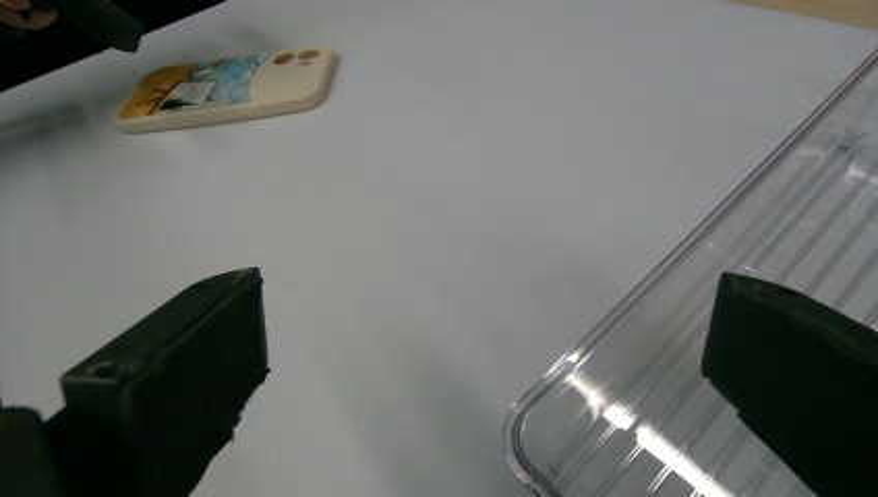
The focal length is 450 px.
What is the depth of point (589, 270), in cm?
20.3
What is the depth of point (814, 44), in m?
0.273
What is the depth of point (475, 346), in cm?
19.0
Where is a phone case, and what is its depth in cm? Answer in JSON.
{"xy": [270, 83], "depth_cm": 33.3}
